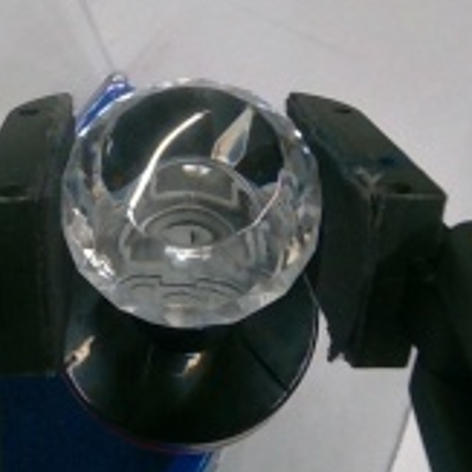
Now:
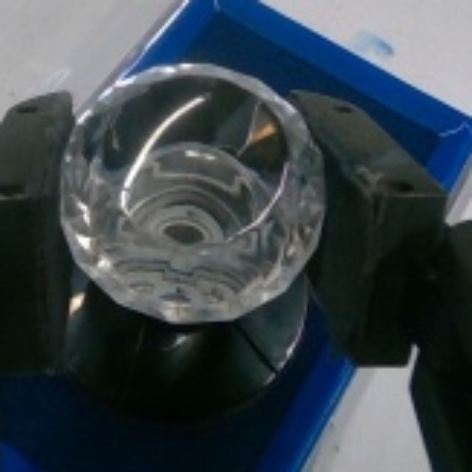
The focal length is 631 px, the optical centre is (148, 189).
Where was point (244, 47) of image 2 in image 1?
hidden
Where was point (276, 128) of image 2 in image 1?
moved
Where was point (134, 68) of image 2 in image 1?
hidden
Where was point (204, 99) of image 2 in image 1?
moved
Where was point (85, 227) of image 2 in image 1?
moved
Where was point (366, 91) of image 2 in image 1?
hidden
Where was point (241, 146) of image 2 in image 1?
moved
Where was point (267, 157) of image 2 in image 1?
moved
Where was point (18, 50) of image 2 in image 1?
out of view
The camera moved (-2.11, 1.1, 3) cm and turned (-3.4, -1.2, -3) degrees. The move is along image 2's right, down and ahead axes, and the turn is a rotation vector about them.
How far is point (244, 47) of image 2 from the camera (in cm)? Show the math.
Match in image 1: hidden, so can't triangulate
Depth ≈ 16.6 cm
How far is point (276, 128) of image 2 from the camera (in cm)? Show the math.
Match in image 1: it moved, so can't triangulate
Depth ≈ 9.0 cm
